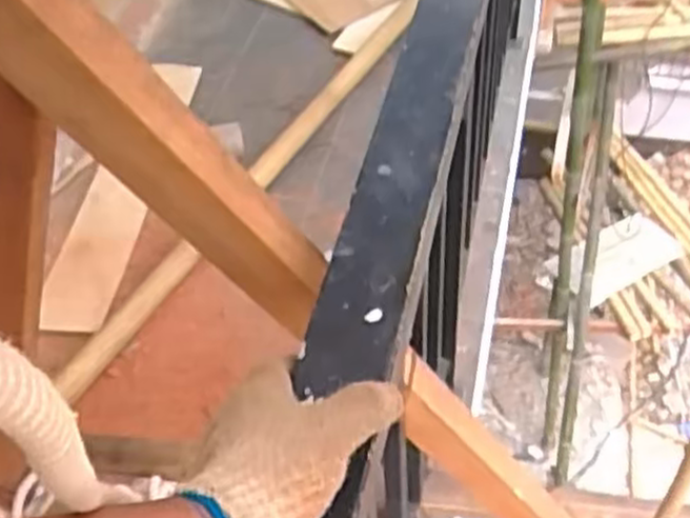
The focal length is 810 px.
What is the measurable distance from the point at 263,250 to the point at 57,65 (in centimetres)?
19.7

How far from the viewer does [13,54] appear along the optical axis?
456 mm

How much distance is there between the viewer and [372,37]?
7.547 feet

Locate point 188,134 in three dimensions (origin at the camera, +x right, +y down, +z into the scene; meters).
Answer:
(-0.101, -0.081, 0.531)

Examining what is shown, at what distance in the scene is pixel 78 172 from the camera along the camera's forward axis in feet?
6.44

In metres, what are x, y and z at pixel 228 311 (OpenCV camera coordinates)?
(-0.229, 0.102, 1.629)

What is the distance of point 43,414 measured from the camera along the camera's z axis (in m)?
0.18

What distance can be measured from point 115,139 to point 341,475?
9.67 inches

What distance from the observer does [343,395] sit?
443 mm

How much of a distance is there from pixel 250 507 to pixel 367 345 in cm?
15.0

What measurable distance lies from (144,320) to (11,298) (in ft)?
2.94

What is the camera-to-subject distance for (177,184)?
537 millimetres

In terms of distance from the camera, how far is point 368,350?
50.3 centimetres

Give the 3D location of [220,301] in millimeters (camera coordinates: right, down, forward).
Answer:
(-247, 84, 1639)

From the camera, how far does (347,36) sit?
2409 mm

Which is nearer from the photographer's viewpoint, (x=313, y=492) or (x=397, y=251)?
(x=313, y=492)

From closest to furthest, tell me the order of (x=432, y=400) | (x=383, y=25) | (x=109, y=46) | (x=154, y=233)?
(x=109, y=46)
(x=432, y=400)
(x=154, y=233)
(x=383, y=25)

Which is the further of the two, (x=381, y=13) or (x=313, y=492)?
(x=381, y=13)

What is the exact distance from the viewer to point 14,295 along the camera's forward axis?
77.7 centimetres

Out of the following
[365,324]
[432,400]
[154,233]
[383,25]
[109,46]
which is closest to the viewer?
[109,46]

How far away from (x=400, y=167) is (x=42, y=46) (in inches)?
10.42

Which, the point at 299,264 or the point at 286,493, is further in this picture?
the point at 299,264

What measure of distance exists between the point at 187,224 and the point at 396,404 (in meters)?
0.21
